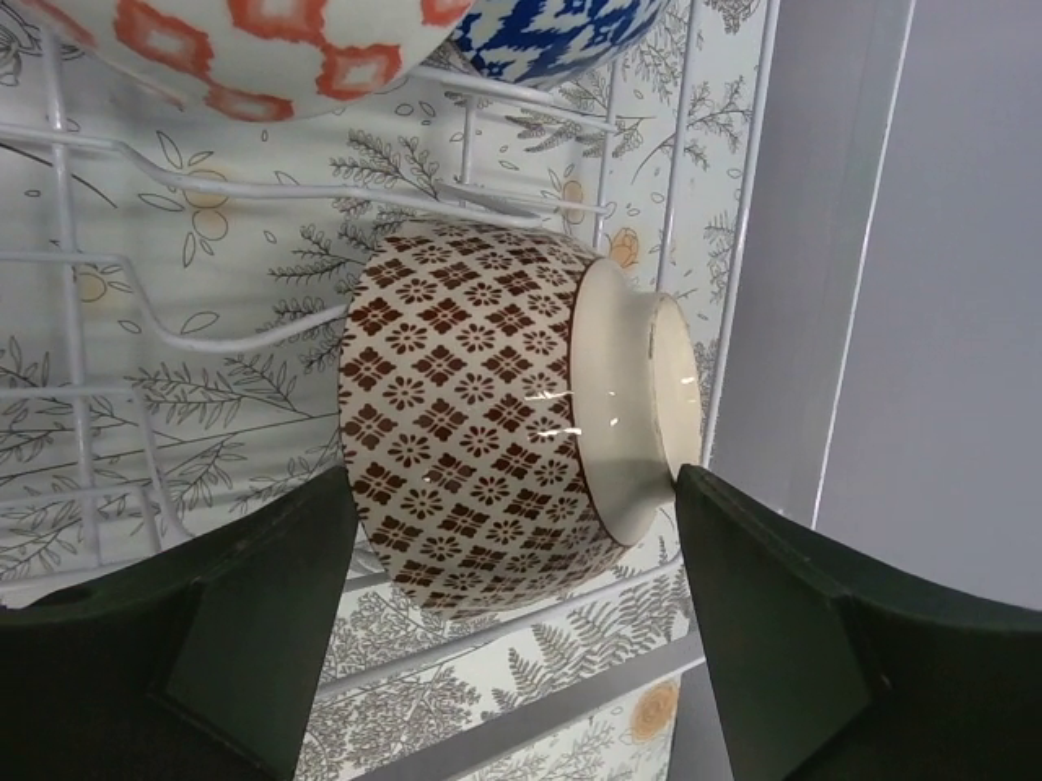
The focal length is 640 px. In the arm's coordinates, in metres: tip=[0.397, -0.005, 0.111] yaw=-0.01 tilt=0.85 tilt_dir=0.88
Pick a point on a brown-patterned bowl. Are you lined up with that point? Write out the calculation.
Brown-patterned bowl: at (523, 405)
Where the gripper would land if lowered straight down: (515, 479)
Gap right in the image ≈ -0.004 m
Gap up in the image ≈ 0.020 m
Image right, in the arm's axes = (cos(yaw), sin(yaw)) = (cos(-0.01), sin(-0.01)) = (1.000, -0.010)
Image up, in the arm's axes = (-sin(yaw), cos(yaw)) = (0.010, 1.000)
Move = gap right × image right + gap up × image up = -0.004 × (1.000, -0.010) + 0.020 × (0.010, 1.000) = (-0.004, 0.020) m
Target = tip + move = (0.397, -0.005) + (-0.004, 0.020) = (0.393, 0.015) m
Length of the move = √((-0.004)² + 0.020²) = 0.02040 m
Lined up (within 0.02 m)? 0.02040 ≥ 0.02, so no
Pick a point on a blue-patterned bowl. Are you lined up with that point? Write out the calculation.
Blue-patterned bowl: at (518, 41)
Where the gripper would land if lowered straight down: (515, 479)
Gap right in the image ≈ 0.015 m
Gap up in the image ≈ 0.100 m
Image right, in the arm's axes = (cos(yaw), sin(yaw)) = (cos(-0.01), sin(-0.01)) = (1.000, -0.010)
Image up, in the arm's axes = (-sin(yaw), cos(yaw)) = (0.010, 1.000)
Move = gap right × image right + gap up × image up = 0.015 × (1.000, -0.010) + 0.100 × (0.010, 1.000) = (0.016, 0.100) m
Target = tip + move = (0.397, -0.005) + (0.016, 0.100) = (0.413, 0.095) m
Length of the move = √(0.016² + 0.100²) = 0.101 m
Lined up (within 0.02 m)? 0.101 ≥ 0.02, so no
